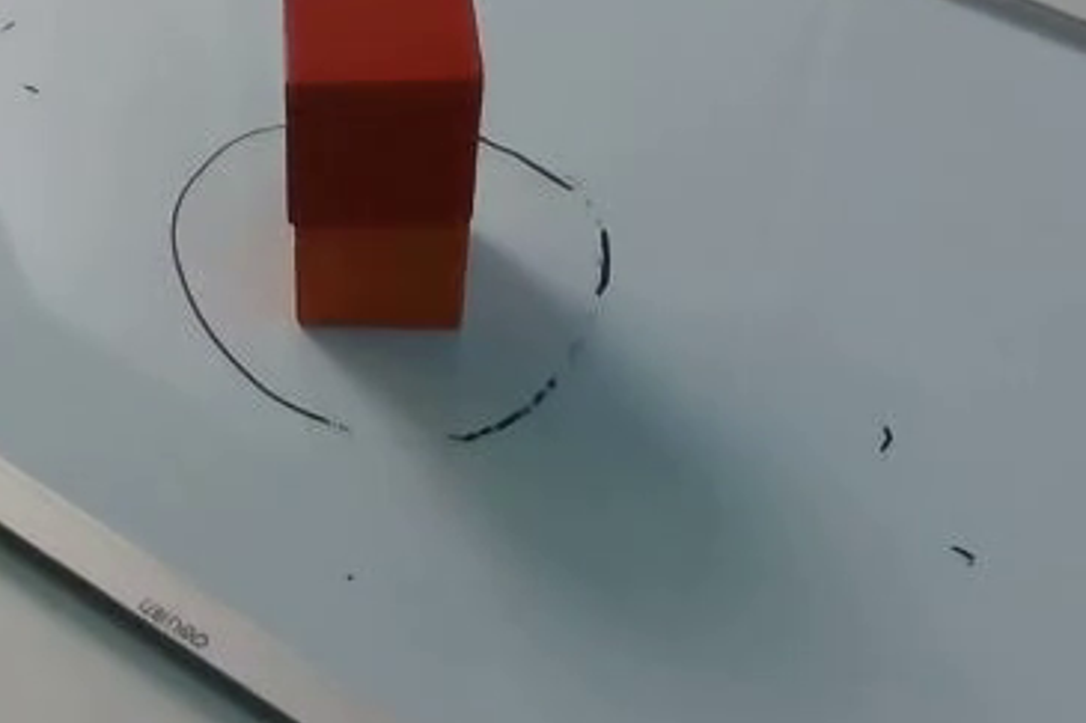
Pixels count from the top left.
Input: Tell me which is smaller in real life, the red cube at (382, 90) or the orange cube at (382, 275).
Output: The orange cube.
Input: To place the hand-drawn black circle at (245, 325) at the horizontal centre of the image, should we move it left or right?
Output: Right.
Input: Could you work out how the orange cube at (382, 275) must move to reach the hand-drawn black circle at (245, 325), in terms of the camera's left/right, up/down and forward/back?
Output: 3.9 centimetres to the left; 1.3 centimetres down; 2.3 centimetres forward.
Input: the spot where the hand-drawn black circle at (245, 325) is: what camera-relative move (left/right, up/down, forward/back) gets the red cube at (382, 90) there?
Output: 3.6 centimetres to the left; 5.2 centimetres down; 8.2 centimetres forward.
